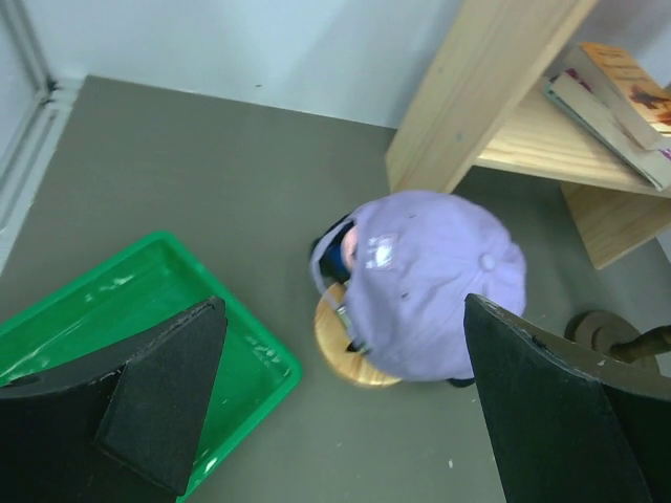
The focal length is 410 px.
the surface at (200,172) or the surface at (173,329) farther away: surface at (200,172)
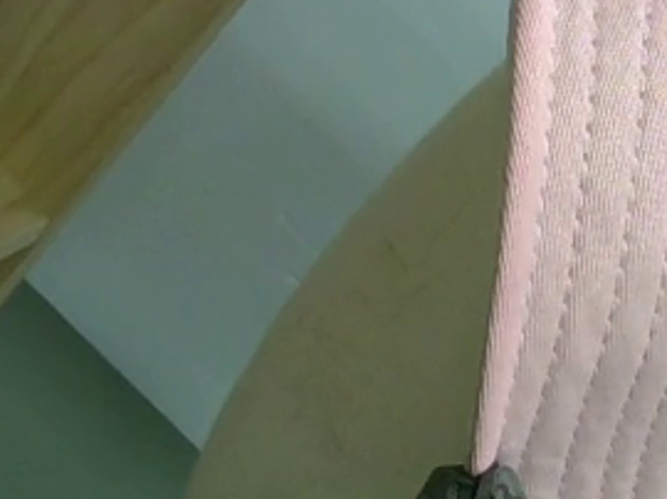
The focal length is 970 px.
the surface at (658,208) or the surface at (240,319) farther away: surface at (240,319)
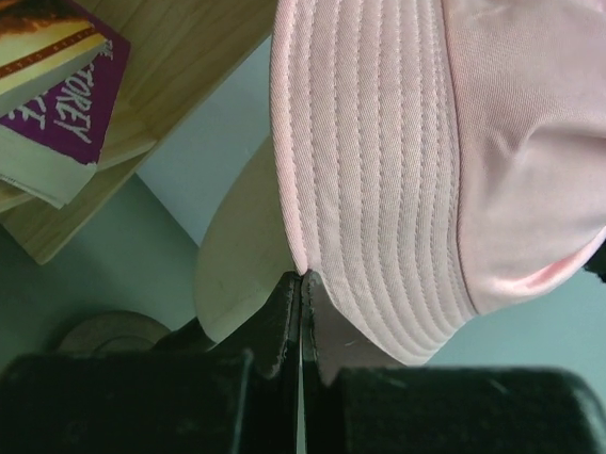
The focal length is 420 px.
the surface at (464,335) or the surface at (14,323) farther away: surface at (464,335)
